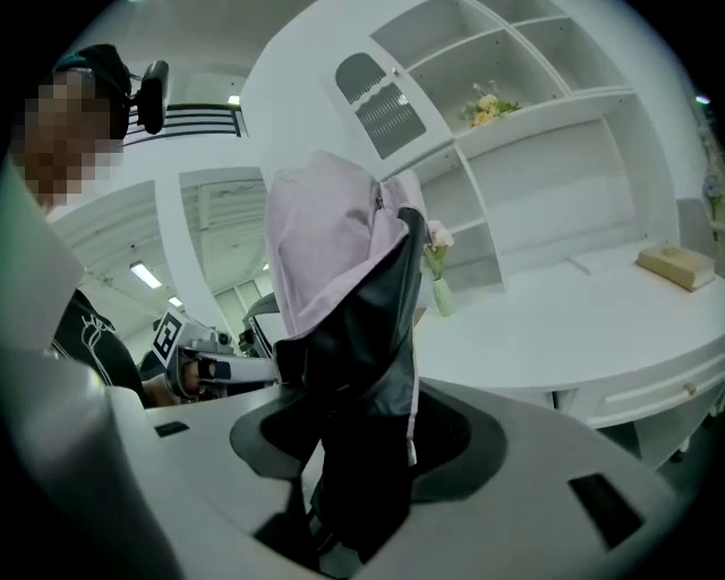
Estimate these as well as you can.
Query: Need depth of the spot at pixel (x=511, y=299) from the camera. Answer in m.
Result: 0.444m
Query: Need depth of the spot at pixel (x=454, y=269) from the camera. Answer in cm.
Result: 77.7cm
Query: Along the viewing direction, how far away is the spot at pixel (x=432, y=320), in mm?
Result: 573mm
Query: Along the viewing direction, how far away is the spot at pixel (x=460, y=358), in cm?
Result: 34.8cm
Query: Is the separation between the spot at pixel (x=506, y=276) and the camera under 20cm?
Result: no
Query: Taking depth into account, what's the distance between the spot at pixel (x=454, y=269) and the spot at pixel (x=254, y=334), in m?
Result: 1.066m
